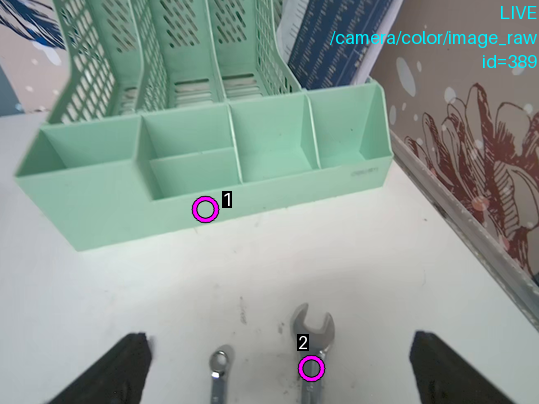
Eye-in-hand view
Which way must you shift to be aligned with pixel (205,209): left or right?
left
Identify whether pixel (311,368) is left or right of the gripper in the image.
right
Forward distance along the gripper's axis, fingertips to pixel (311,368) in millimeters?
60 mm
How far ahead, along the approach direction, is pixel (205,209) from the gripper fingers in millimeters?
170 mm
